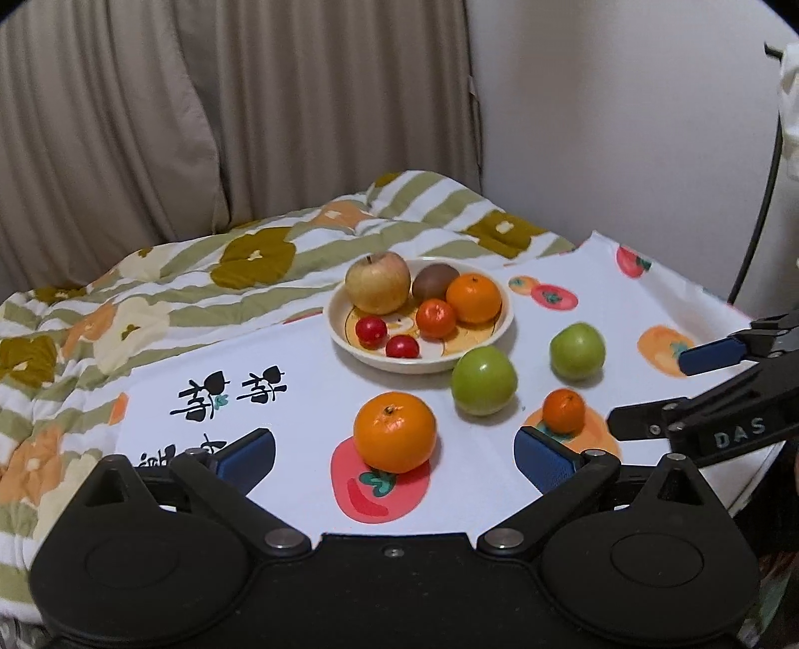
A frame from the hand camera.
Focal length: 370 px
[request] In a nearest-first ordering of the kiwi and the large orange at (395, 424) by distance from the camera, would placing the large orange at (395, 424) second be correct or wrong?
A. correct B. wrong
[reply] B
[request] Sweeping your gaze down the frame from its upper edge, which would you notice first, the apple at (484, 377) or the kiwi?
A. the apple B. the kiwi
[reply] B
